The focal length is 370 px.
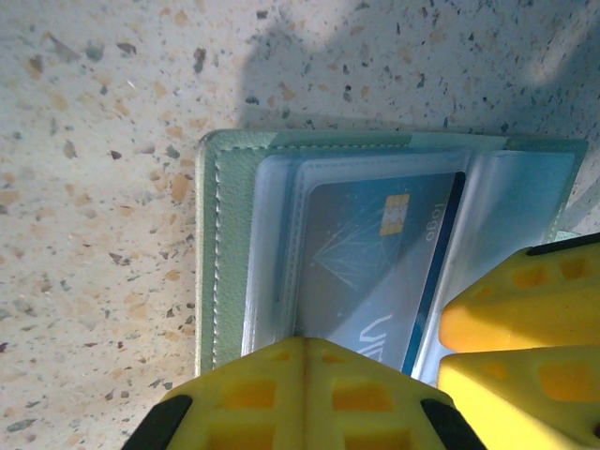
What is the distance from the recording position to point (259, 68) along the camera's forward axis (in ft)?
0.240

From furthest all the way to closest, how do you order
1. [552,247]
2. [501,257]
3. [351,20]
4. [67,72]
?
[501,257], [552,247], [351,20], [67,72]

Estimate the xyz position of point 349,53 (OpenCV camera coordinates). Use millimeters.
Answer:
(11, -39, 82)

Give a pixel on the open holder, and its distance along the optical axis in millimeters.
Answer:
[220, 244], 73 millimeters

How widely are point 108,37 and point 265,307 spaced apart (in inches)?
2.35

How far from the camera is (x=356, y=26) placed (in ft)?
0.264

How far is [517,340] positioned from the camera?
10.7 cm

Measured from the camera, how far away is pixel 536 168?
127 millimetres

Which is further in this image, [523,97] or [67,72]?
[523,97]

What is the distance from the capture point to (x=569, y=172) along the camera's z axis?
0.466 feet

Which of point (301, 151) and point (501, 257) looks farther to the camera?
point (501, 257)

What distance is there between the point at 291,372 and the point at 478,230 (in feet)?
0.274

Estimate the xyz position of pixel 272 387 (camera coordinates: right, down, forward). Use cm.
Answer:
(-0.5, 3.2, 7.0)

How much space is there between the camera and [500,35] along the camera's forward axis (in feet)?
0.344

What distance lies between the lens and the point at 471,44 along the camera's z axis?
0.329 ft

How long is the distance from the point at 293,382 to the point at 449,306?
0.067 metres

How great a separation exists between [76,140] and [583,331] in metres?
0.129

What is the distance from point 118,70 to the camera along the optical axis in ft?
0.200
